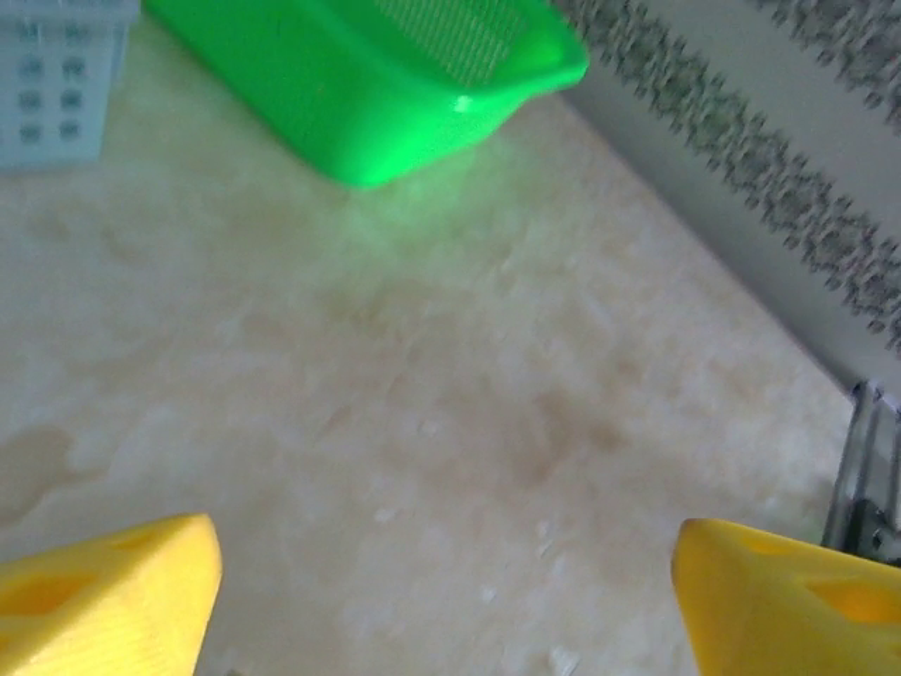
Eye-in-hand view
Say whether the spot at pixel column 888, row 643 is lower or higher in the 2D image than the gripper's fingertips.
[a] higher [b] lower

[b] lower

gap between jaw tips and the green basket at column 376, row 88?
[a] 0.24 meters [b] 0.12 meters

[a] 0.24 meters

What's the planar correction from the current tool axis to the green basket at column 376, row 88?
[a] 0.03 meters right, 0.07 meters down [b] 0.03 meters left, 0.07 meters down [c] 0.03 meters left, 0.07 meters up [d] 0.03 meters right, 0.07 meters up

[c] 0.03 meters left, 0.07 meters up

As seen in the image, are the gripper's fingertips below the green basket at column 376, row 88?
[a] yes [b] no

[a] yes

